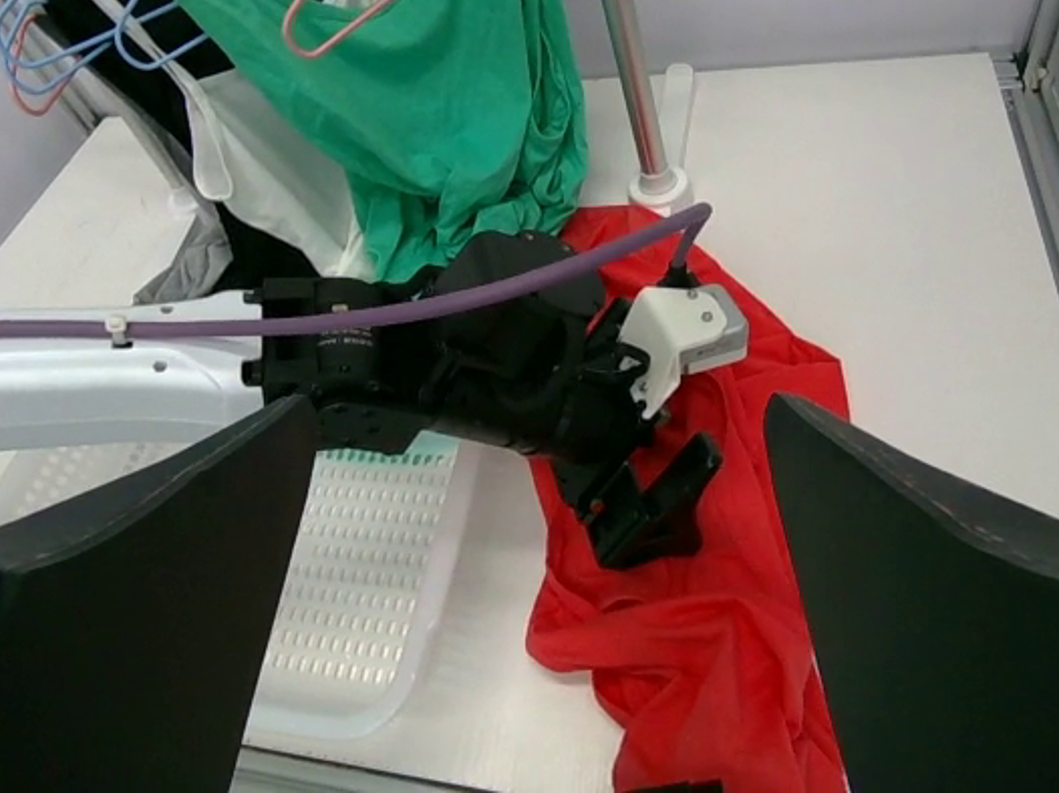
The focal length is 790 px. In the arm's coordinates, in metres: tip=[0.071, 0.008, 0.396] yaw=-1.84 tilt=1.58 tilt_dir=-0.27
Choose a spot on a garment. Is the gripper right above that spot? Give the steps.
Garment: pixel (691, 647)
Where the gripper would land: (684, 787)
Gap right in the picture ~ 0.014 m
Gap up in the picture ~ 0.058 m
Picture right, in the arm's axes = (cos(yaw), sin(yaw)) = (cos(-1.84), sin(-1.84)) = (-0.266, -0.964)
Picture up, in the arm's axes = (-sin(yaw), cos(yaw)) = (0.964, -0.266)
Move = gap right * picture right + gap up * picture up = 0.014 * (-0.266, -0.964) + 0.058 * (0.964, -0.266) = (0.052, -0.029) m
New position = tip + move = (0.071, 0.008) + (0.052, -0.029) = (0.123, -0.021) m
Distance to move = sqrt(0.052**2 + (-0.029)**2) = 0.060 m
Lined up (within 0.02 m)? 0.060 >= 0.02, so no
